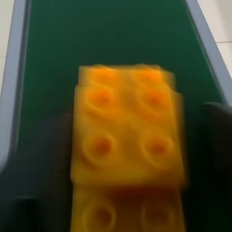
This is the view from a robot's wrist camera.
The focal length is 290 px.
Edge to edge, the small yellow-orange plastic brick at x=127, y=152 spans 33mm.
